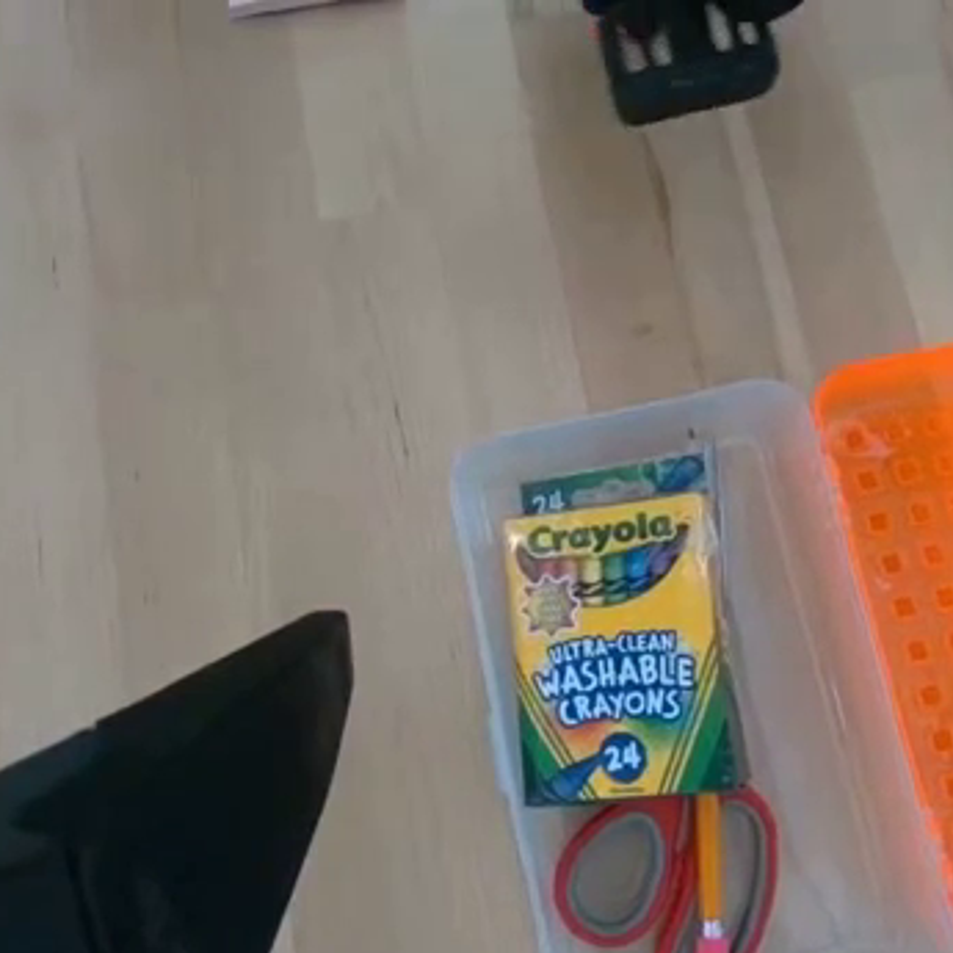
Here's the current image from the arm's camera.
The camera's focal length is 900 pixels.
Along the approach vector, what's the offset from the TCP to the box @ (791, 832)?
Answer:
That'd be 16.4 centimetres.
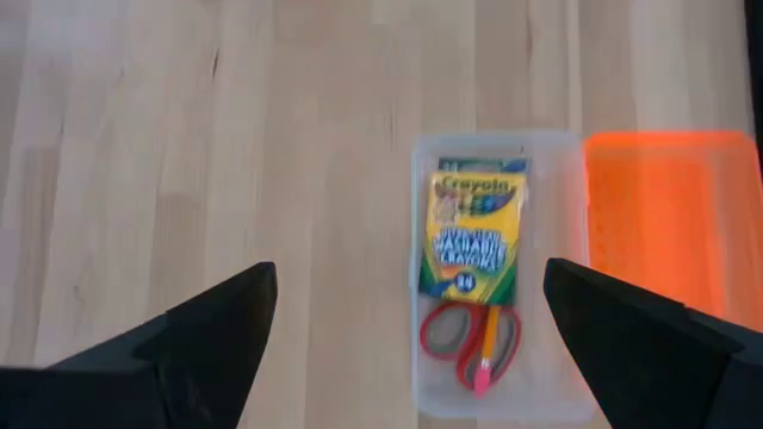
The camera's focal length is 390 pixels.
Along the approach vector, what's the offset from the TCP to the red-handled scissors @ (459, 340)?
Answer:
That'd be 16.0 centimetres.
